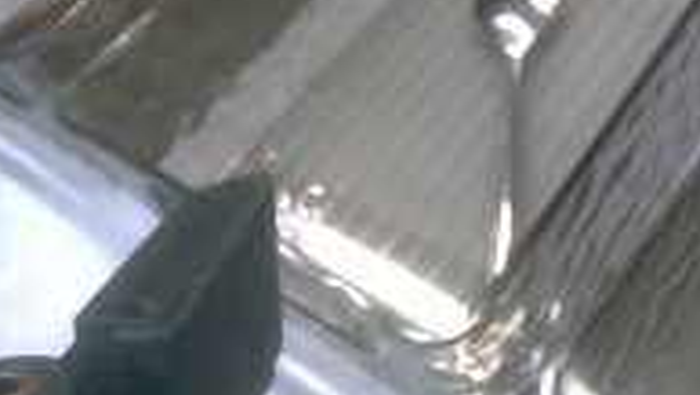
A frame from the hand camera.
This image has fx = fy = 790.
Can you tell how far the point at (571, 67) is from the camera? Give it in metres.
About 0.296 m
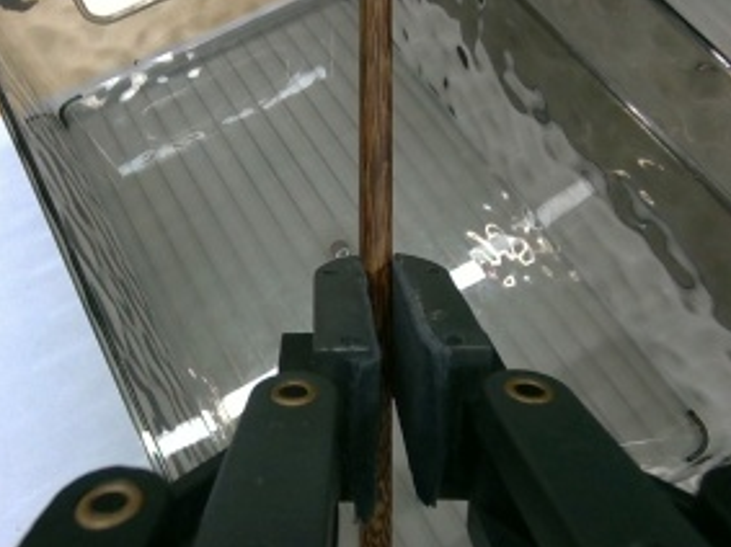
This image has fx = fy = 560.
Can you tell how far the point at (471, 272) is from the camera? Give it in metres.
About 0.218 m
